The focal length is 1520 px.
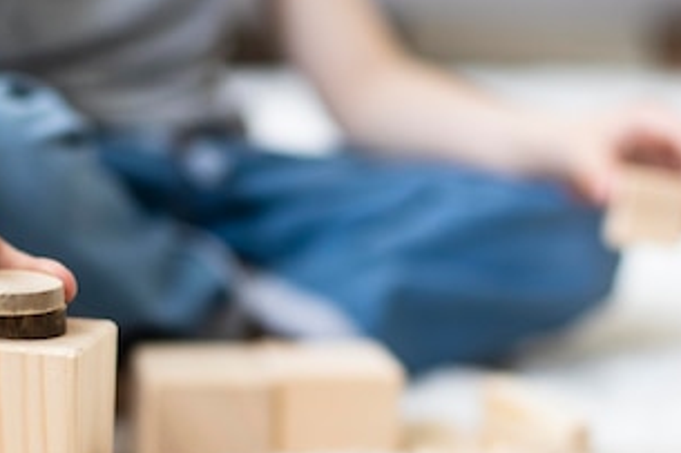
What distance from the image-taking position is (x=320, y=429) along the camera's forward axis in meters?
0.77

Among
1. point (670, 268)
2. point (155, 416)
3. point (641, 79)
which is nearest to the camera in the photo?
point (155, 416)

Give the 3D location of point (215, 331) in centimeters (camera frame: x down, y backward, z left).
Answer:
(6, -92, 8)

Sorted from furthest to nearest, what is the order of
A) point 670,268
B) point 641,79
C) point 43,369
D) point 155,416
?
point 641,79, point 670,268, point 155,416, point 43,369

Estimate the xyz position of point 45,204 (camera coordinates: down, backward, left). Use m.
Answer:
(-0.01, -0.80, 0.15)

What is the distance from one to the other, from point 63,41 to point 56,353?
0.51 meters

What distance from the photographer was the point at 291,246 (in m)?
0.97

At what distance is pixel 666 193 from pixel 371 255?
188 millimetres

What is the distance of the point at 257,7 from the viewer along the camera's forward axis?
7.39ft

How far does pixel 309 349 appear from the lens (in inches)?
32.6

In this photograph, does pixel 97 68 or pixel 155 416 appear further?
pixel 97 68

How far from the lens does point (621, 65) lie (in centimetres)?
293

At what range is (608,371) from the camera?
95cm

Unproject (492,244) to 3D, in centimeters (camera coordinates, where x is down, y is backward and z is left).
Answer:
(1, -94, -9)

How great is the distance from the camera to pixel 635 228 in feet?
2.76

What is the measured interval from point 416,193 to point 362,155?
130 mm

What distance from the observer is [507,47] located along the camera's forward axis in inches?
119

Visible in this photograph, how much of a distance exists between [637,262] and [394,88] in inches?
14.5

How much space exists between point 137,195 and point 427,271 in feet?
0.60

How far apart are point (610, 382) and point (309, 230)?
212 millimetres

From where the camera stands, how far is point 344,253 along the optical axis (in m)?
0.94

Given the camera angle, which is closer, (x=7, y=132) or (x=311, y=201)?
(x=7, y=132)

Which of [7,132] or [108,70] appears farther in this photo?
[108,70]
